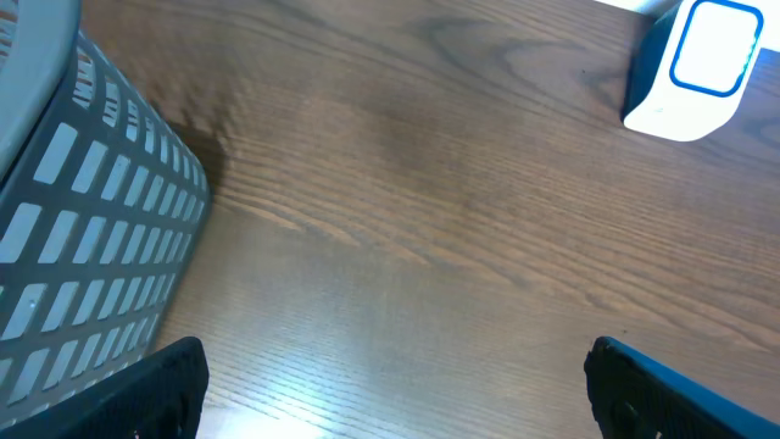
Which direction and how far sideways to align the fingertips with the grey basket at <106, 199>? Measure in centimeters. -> 15.3 cm to the left
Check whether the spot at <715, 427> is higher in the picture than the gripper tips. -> no
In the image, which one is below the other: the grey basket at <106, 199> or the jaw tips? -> the jaw tips
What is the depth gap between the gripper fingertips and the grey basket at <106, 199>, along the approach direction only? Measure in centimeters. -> roughly 12.4 cm
